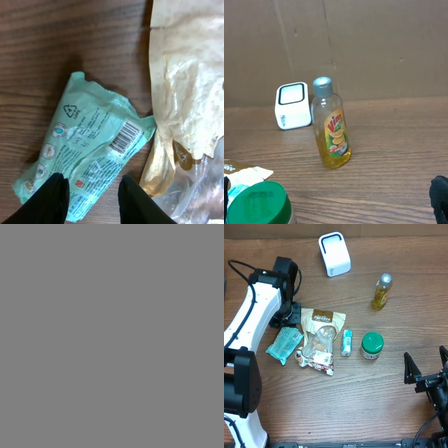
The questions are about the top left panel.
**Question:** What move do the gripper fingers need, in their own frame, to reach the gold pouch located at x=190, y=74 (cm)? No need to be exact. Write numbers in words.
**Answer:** six centimetres right; four centimetres up; five centimetres forward

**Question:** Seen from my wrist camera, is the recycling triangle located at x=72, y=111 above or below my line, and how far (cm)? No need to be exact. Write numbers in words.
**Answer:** one centimetre up

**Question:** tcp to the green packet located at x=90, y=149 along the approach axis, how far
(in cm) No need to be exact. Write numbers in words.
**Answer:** five centimetres

